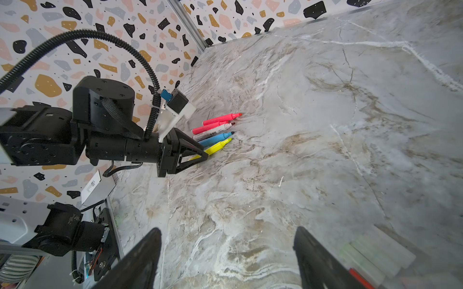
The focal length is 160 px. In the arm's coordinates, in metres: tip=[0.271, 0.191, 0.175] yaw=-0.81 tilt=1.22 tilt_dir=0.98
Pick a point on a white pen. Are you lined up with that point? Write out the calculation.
White pen: at (221, 128)
Going straight down, the gripper lands at: (295, 265)
Offset right in the picture ≈ -0.107 m
Offset up in the picture ≈ 0.255 m
Picture right, in the arm's axes = (cos(yaw), sin(yaw)) = (cos(-0.81), sin(-0.81)) = (0.689, -0.724)
Picture up, in the arm's axes = (-sin(yaw), cos(yaw)) = (0.724, 0.689)
Move = offset right * picture right + offset up * picture up = -0.107 * (0.689, -0.724) + 0.255 * (0.724, 0.689) = (0.111, 0.253) m
New position = tip + move = (0.271, 0.191) + (0.111, 0.253) = (0.382, 0.444) m
Length of the move = sqrt(0.111^2 + 0.253^2) = 0.276 m
Lined up (within 0.02 m)? 0.276 >= 0.02, so no
